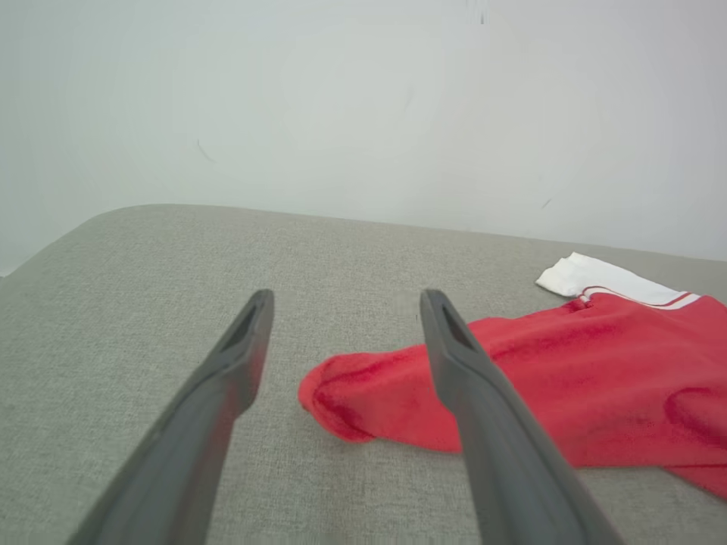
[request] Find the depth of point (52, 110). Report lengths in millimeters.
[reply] around 522 mm
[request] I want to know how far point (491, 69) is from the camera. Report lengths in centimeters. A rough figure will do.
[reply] around 51 cm
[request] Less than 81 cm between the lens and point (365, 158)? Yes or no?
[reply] yes
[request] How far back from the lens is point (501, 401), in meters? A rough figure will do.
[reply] around 0.07 m
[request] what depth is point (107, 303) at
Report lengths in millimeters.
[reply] around 271 mm
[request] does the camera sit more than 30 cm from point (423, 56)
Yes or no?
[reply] yes
